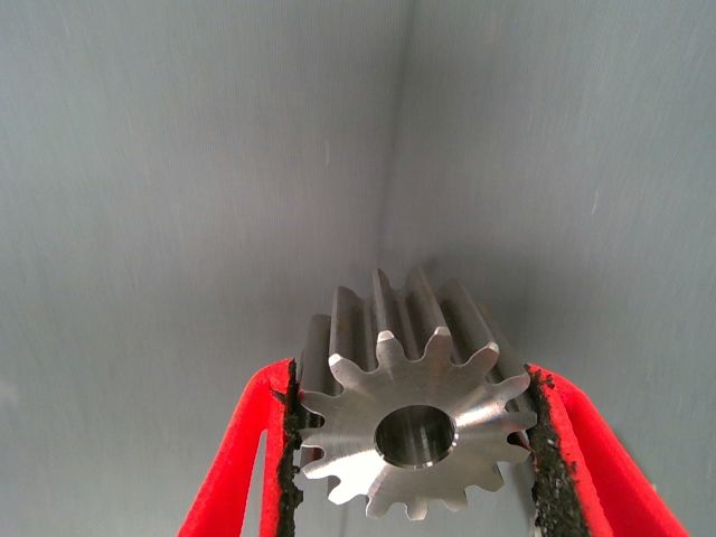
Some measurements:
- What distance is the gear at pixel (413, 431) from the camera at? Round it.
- It's 0.09 m away.
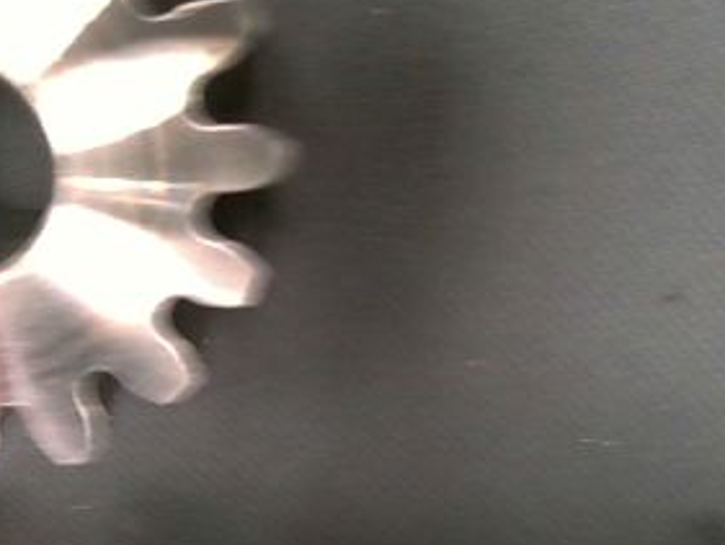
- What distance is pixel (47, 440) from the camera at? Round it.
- It's 0.08 m away.
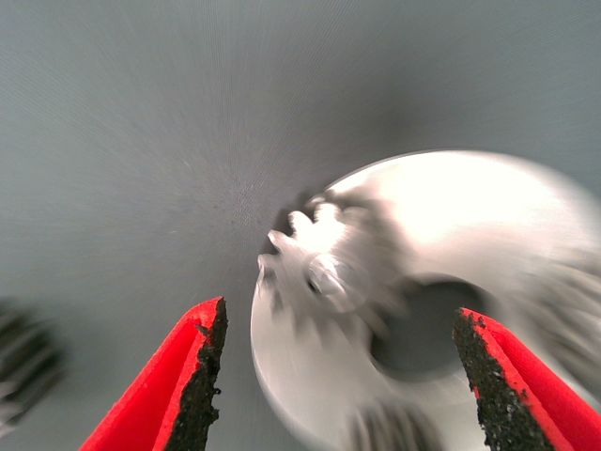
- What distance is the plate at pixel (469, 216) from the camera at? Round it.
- It's 0.13 m away.
